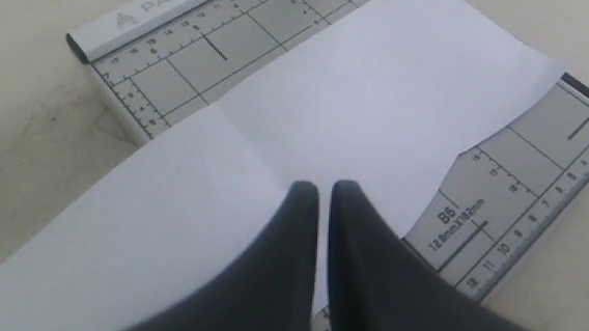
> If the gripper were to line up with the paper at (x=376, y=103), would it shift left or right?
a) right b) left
a
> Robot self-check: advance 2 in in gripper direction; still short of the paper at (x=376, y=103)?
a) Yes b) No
a
